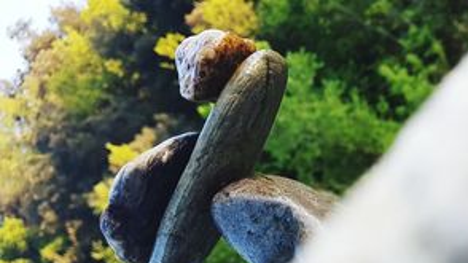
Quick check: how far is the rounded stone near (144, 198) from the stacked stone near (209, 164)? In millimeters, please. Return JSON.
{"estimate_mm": 76}
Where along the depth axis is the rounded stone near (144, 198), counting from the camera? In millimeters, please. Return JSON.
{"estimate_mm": 1700}
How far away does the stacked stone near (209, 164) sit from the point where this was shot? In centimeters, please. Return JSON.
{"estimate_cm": 167.3}
